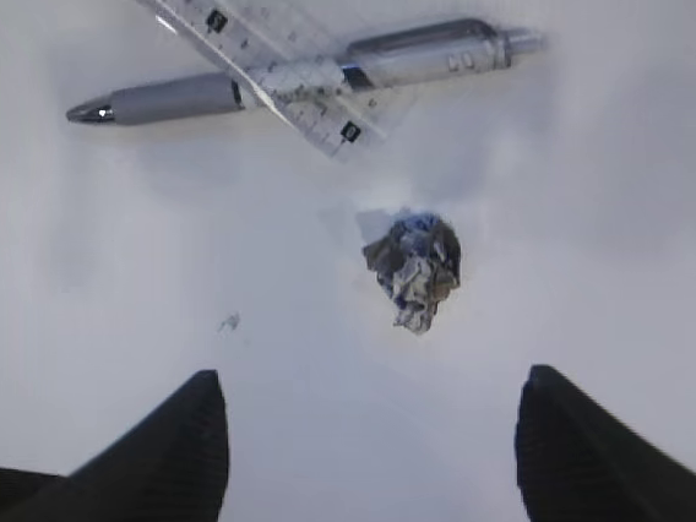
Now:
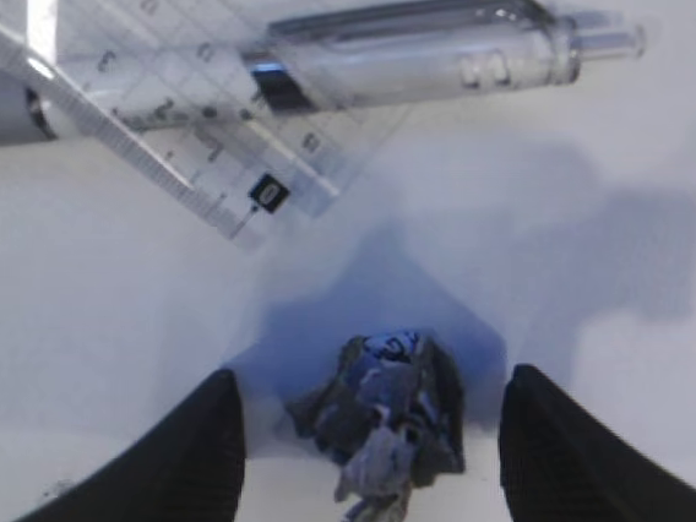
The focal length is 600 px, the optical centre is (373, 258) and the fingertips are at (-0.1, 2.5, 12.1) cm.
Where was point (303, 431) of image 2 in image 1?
[371, 264]
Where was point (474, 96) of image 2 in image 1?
[457, 76]
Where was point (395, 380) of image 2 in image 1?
[421, 240]
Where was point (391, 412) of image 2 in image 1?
[418, 253]
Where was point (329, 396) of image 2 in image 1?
[384, 244]
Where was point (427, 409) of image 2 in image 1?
[438, 253]
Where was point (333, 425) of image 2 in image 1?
[387, 260]
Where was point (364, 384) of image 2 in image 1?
[403, 240]
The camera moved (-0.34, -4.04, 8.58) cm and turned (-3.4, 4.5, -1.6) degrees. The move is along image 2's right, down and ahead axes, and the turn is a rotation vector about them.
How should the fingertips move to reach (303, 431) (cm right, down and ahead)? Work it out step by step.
Same point in image 1: (371, 264)
Lens distortion: small
Corrected for the turn = (371, 264) rotated by (3.4, -4.5, 1.6) degrees = (324, 228)
Shift in y = 228 - 431 = -203 px
Pixels from centre = 228 - 258 = -30 px
Depth = (focal length * move down - pixels from centre * move ahead) / shift = (600 * (-4.04) - (-30) * 8.58) / (-203) = (-2424 - (-257.4)) / (-203) = -2166.6 / (-203) = 10.7 cm
Right of the camera = (x - centre x) * depth / focal length = (303 - 373) * 10.7 / 600 = -1.2 cm
Down from the camera = (y - centre y) * depth / focal length = (431 - 258) * 10.7 / 600 = 3.1 cm
From the fingertips = (right, down, depth) - fingertips = (-1.2, 3.1, 10.7) - (-0.1, 2.5, 12.1) = (-1.1, 0.6, -1.4) cm
Between the fingers? yes
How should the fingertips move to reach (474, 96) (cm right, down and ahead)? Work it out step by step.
Same point in image 1: (457, 76)
Lens distortion: small
Corrected for the turn = (457, 76) rotated by (3.4, -4.5, 1.6) degrees = (416, 40)
Shift in x = 416 - 474 = -58 px
Pixels from centre = 416 - 373 = 43 px
Depth = (focal length * move right - pixels from centre * move ahead) / shift = (600 * (-0.34) - 43 * 8.58) / (-58) = (-204 - 368.94) / (-58) = -572.94 / (-58) = 9.9 cm
Right of the camera = (x - centre x) * depth / focal length = (474 - 373) * 9.9 / 600 = 1.7 cm
Down from the camera = (y - centre y) * depth / focal length = (96 - 258) * 9.9 / 600 = -2.7 cm
From the fingertips = (right, down, depth) - fingertips = (1.7, -2.7, 9.9) - (-0.1, 2.5, 12.1) = (1.8, -5.2, -2.2) cm
Between the fingers? no
